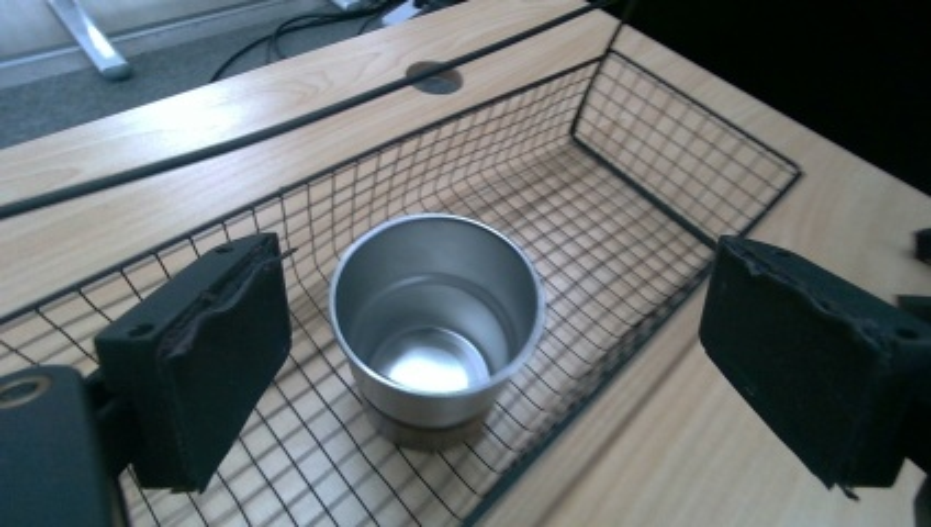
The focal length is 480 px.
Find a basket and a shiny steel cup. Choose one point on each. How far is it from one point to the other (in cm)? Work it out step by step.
Basket: pixel (593, 163), depth ≈ 36.4 cm
Shiny steel cup: pixel (438, 304), depth ≈ 23.9 cm
Offset in the image plane ≈ 14.9 cm
Depth offset = 36.4 − 23.9 = 12.5 cm
Straight-line distance = √(offset in the image plane² + depth offset²) = √(14.9² + 12.5²) = 19.4 cm
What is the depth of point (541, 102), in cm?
40.0
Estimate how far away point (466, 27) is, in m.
0.46
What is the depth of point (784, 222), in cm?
35.8
